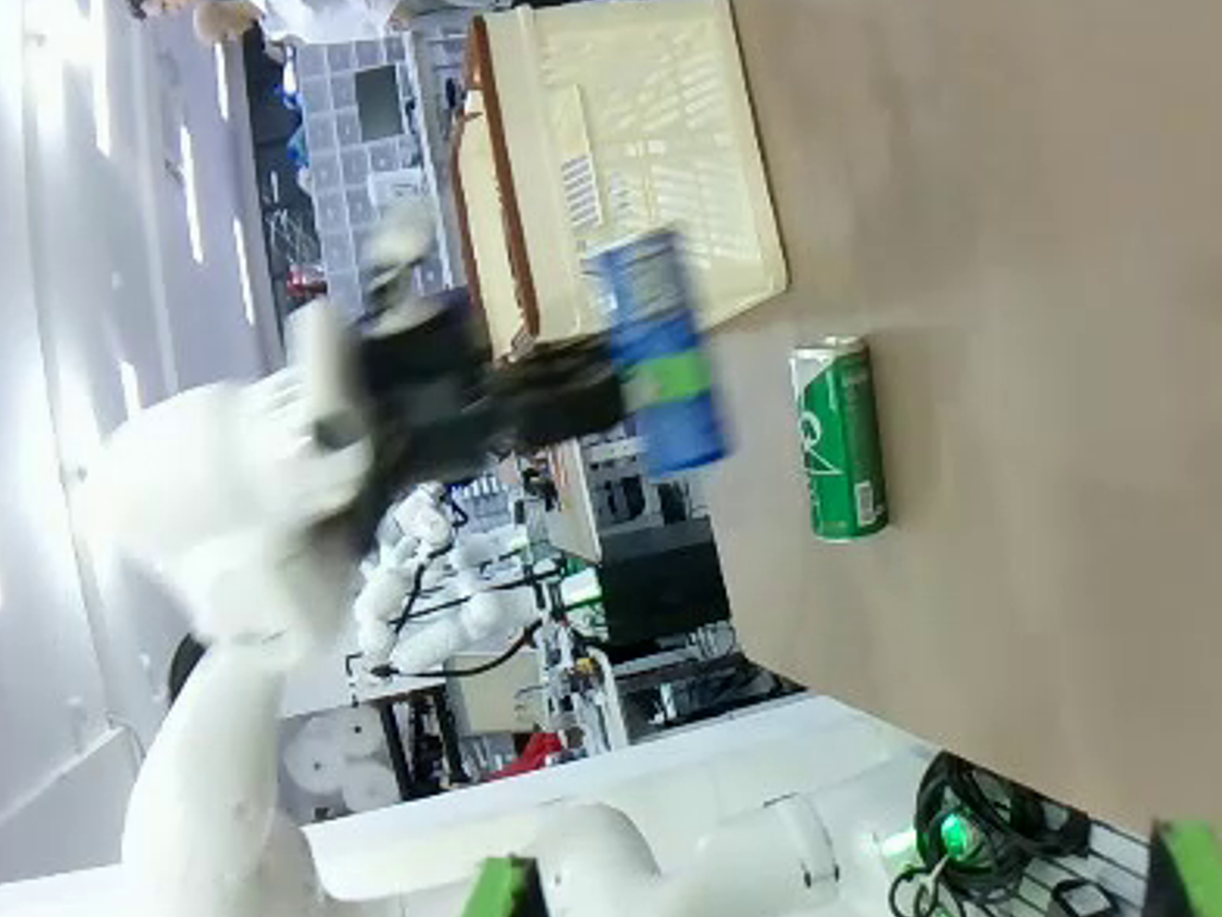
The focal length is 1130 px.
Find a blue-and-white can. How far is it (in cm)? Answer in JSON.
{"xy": [662, 354], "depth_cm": 58.2}
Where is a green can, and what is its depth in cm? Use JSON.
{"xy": [840, 438], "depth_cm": 72.3}
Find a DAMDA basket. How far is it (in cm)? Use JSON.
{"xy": [621, 176], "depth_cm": 79.4}
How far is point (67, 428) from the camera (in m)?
3.611
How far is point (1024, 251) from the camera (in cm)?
52.3
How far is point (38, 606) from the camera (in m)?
3.048
